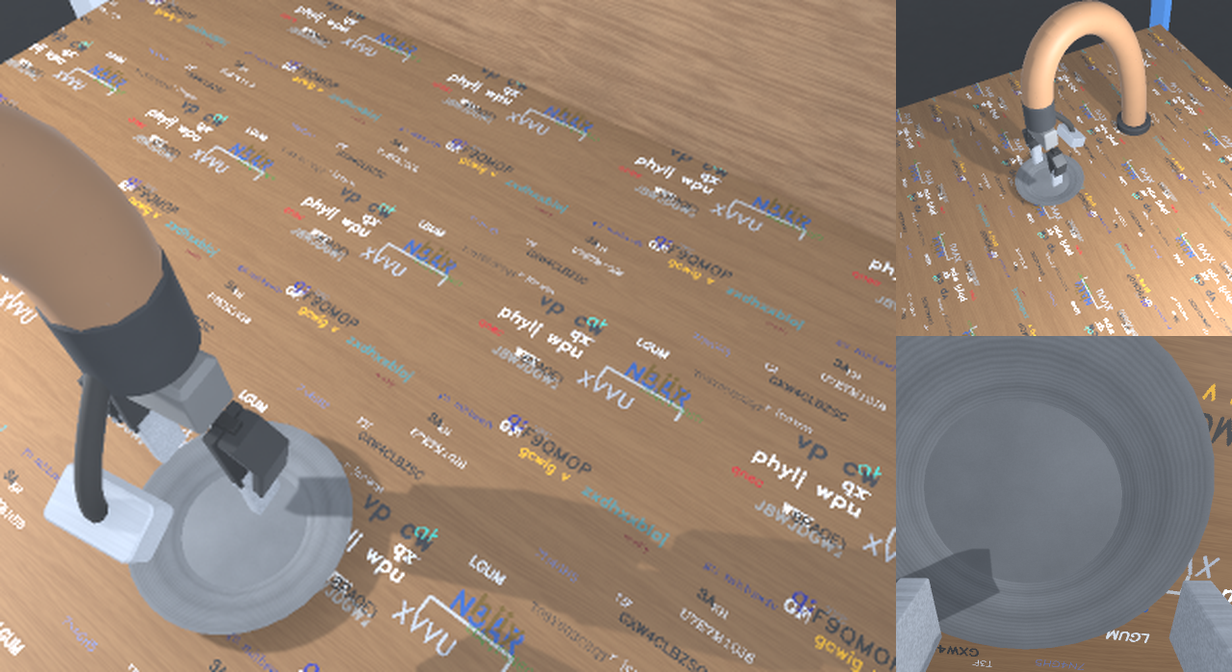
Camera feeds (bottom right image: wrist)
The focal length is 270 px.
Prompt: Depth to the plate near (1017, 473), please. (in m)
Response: 0.123 metres

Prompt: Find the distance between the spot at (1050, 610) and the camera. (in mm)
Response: 147 millimetres

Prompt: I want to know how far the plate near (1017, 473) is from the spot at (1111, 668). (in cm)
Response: 14.9 centimetres

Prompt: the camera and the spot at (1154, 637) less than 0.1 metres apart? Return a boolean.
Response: false

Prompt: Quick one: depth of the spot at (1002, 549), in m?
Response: 0.139 metres

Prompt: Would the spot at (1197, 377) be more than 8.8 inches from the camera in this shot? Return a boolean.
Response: false

